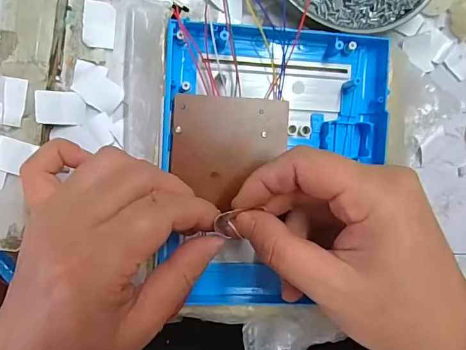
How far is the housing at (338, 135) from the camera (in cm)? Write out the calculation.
Edges: (273, 28), (273, 304)
Real span: about 16.8 cm
Span in the image = 304 - 28 = 276 px
Focal length: about 400 px
Distance = focal length * real span / span in the image = 400 * 16.8 / 276 = 24.3 cm
